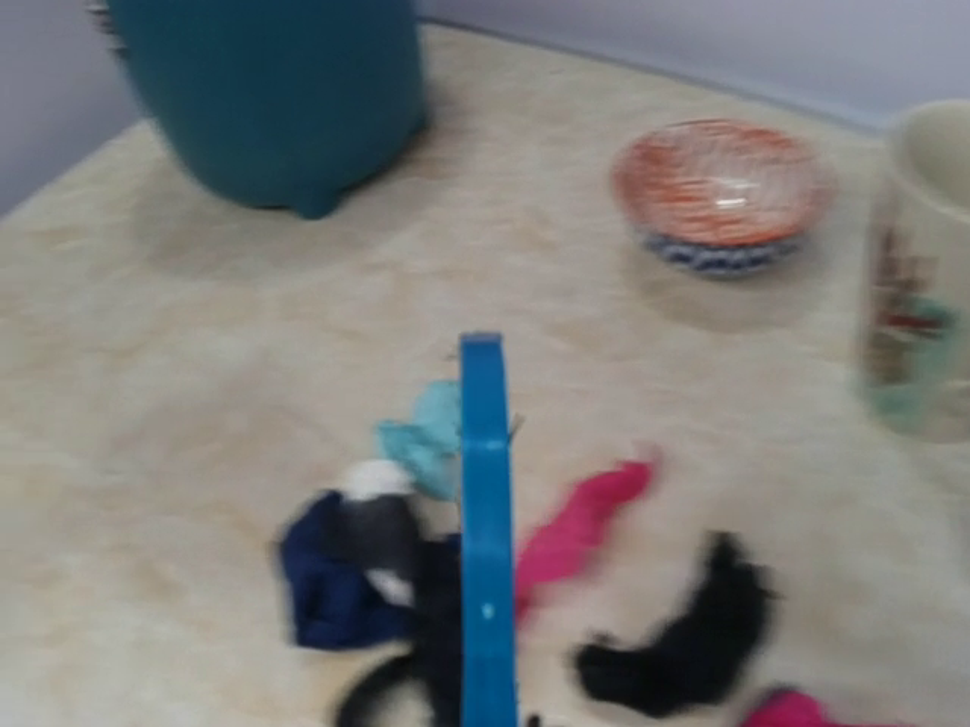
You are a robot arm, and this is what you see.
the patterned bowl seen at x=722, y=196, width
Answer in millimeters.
Somewhere near 116 millimeters.
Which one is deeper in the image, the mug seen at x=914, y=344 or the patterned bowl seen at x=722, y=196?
the patterned bowl
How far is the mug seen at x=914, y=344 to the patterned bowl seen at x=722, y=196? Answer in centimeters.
Looks like 19 centimeters.
